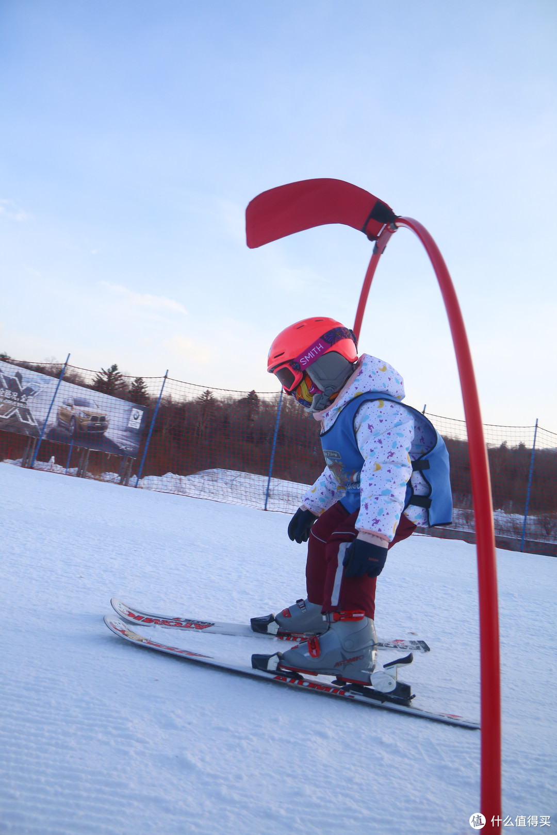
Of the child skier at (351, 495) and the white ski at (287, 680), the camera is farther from the child skier.
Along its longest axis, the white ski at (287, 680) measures 97 cm.
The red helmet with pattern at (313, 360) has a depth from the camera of 163 cm.
